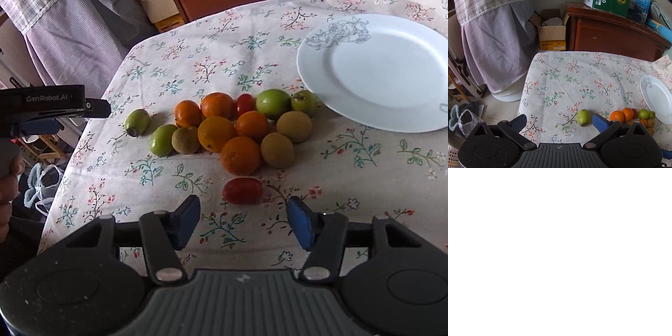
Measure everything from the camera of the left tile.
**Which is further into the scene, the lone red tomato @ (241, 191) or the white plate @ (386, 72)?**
The white plate.

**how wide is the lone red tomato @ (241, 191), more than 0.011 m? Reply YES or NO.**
YES.

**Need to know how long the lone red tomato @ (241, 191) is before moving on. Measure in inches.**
1.3 in.

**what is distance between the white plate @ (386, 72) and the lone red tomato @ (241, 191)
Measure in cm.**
19.1 cm.

